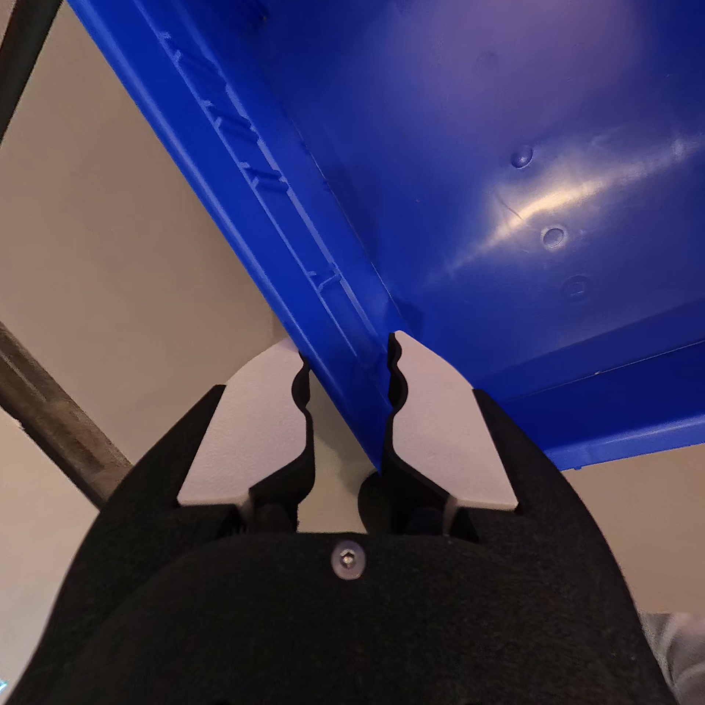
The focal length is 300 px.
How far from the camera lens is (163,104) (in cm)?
9.1

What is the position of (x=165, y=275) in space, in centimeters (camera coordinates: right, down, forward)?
(-14.9, -6.2, 23.6)

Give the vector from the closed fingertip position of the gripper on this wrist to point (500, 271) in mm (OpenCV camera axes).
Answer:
(85, -38, 25)

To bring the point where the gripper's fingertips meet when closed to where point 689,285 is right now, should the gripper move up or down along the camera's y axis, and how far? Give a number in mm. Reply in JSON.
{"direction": "up", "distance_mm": 26}

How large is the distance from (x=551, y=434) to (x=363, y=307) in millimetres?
123

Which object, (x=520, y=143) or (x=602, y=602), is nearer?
(x=602, y=602)

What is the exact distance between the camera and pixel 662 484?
7.62 inches

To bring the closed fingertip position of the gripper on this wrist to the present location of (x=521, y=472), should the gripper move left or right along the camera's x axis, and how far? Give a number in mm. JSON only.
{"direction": "right", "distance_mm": 40}

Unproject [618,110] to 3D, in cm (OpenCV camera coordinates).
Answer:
(11.9, -10.8, 13.2)

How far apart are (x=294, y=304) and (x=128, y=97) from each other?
20.6cm

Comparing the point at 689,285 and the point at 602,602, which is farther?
the point at 689,285

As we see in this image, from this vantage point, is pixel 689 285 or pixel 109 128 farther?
pixel 109 128

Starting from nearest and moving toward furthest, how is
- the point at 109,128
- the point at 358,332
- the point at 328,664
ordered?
the point at 328,664 → the point at 358,332 → the point at 109,128

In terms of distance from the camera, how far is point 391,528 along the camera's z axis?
0.252m

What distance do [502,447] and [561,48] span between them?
0.572ft

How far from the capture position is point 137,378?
11.63 inches

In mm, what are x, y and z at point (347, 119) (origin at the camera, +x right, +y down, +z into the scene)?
(-3, -124, 158)

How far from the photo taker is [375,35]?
0.467ft

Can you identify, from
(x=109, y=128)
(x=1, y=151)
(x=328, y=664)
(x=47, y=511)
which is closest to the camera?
(x=328, y=664)

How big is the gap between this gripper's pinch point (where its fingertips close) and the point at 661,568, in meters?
0.292

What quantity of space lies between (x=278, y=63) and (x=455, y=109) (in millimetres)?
95

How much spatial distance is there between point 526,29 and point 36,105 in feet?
1.022

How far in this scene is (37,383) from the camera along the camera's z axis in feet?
5.499

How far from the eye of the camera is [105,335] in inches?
11.12

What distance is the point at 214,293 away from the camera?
23.1 centimetres

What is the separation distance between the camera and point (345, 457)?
10.31 inches

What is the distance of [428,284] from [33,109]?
0.305m
